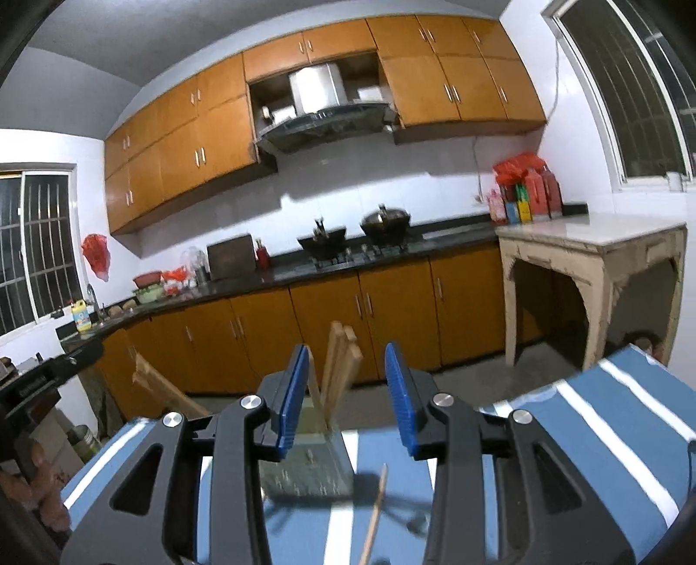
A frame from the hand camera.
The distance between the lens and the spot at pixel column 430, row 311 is 55.5 in.
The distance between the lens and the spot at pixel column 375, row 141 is 69.7 in.
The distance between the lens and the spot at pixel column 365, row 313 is 56.6 in.
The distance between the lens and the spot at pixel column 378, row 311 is 56.3 in.
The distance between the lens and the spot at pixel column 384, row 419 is 48.9 in.
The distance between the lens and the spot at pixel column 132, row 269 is 78.7 in.
